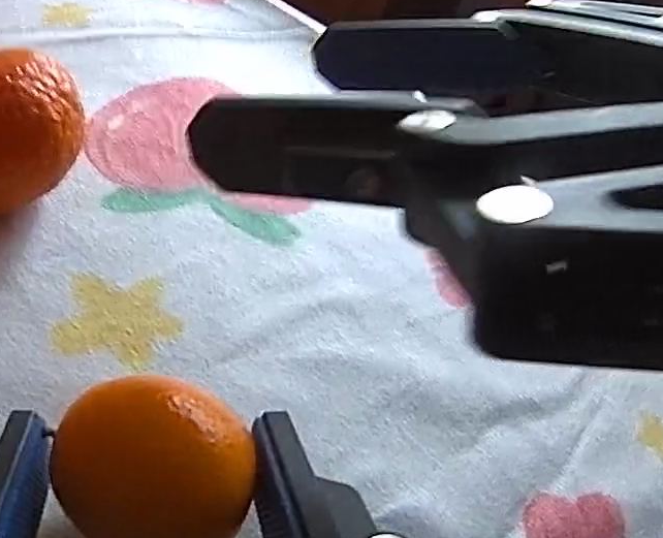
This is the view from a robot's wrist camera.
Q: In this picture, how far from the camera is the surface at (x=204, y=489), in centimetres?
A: 10 cm.
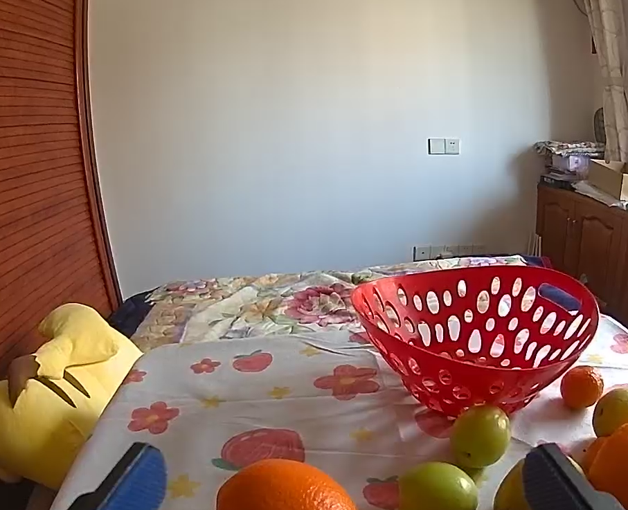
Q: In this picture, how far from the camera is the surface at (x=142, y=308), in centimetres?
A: 131 cm.
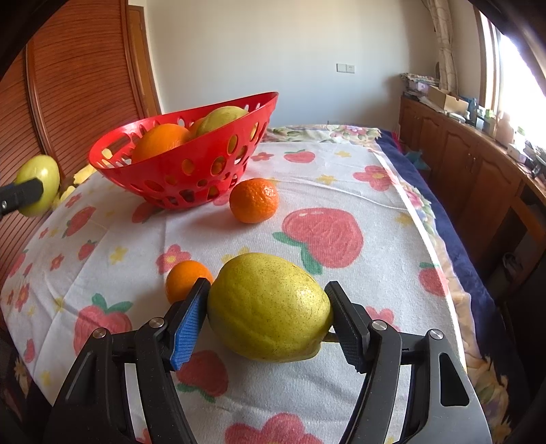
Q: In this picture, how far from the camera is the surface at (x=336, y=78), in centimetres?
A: 150 cm.
